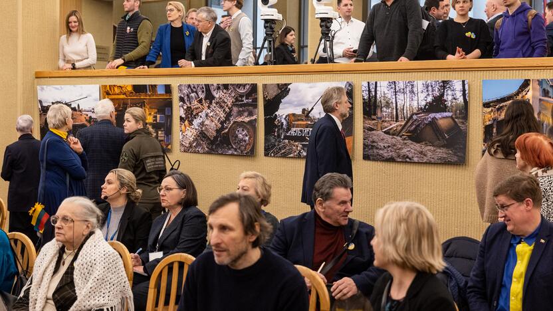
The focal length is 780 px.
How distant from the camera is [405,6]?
263 inches

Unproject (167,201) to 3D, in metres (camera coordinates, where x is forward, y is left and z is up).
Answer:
(5.36, 0.75, -0.32)

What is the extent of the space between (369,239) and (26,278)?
7.34 feet

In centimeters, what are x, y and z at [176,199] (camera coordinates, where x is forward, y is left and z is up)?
(537, 69, -30)

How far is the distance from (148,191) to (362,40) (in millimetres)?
2330

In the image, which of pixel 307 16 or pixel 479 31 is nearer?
pixel 479 31

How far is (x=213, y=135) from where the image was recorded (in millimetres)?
7297

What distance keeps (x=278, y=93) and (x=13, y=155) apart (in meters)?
2.69

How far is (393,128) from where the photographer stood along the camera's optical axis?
6156 millimetres

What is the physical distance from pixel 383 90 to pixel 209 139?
191cm

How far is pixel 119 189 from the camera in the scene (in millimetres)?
5727

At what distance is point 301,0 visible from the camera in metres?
16.7

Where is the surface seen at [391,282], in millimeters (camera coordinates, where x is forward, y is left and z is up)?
(3014, -445, -492)

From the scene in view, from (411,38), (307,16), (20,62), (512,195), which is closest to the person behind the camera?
(512,195)

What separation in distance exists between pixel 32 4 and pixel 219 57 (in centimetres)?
272

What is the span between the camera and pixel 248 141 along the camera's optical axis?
702 centimetres

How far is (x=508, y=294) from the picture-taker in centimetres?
378

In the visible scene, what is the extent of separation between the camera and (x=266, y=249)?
322cm

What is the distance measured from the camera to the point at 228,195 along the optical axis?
321 cm

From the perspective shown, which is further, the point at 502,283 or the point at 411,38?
the point at 411,38

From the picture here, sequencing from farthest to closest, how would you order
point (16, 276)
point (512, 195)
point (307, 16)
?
point (307, 16), point (16, 276), point (512, 195)

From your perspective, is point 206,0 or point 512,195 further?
point 206,0

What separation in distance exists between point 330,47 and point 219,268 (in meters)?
4.15
